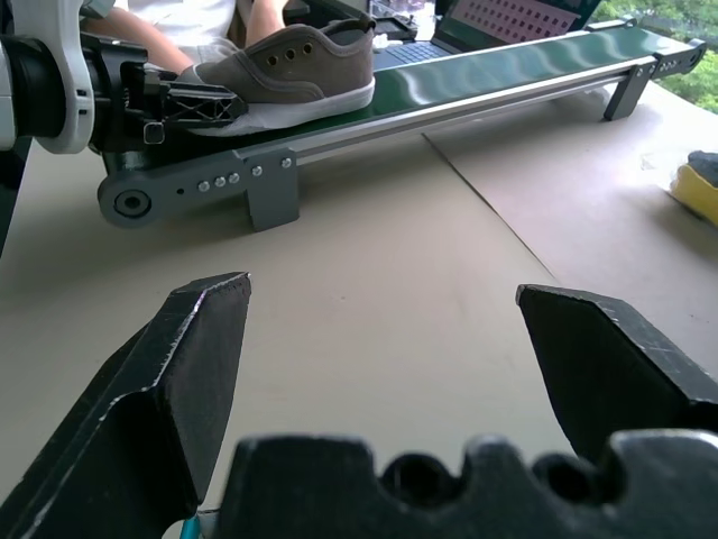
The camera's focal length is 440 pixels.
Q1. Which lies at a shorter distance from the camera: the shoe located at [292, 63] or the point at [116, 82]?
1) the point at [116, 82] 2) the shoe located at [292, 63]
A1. 1

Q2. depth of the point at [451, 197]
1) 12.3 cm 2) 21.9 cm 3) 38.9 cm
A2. 3

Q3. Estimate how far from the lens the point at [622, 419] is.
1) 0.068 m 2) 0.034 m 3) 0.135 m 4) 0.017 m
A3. 1

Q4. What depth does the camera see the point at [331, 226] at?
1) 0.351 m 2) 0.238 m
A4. 1

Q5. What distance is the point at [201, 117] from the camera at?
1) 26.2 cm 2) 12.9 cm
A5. 1

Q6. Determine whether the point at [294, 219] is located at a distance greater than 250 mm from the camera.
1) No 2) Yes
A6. 2

